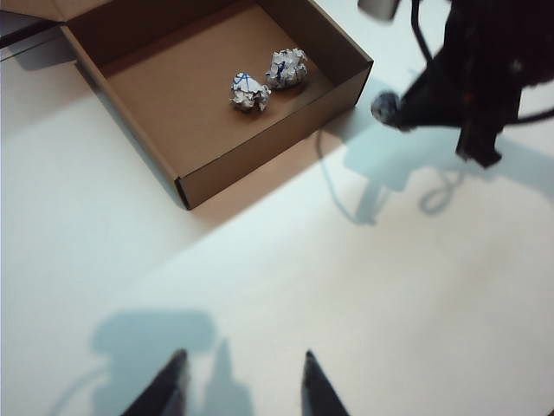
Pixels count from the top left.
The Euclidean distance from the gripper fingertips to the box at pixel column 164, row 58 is 15.2 inches.
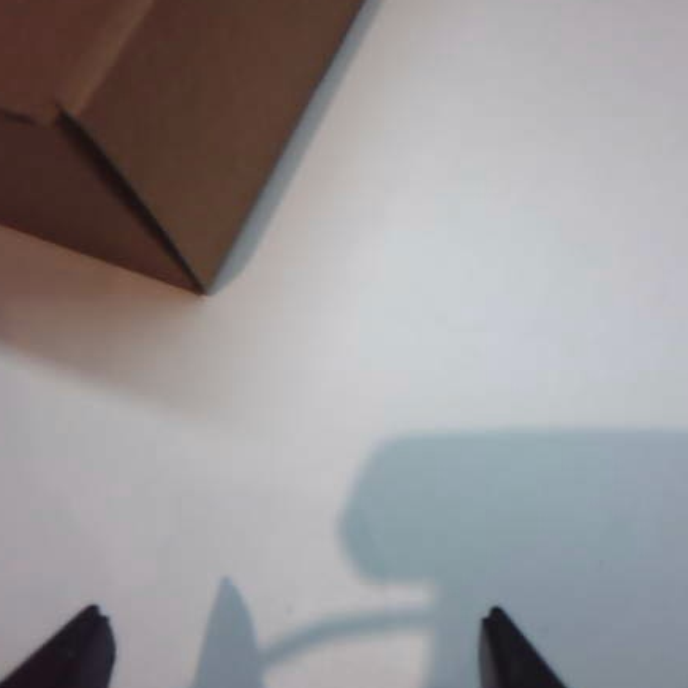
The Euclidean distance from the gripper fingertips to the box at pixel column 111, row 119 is 3.2 inches.
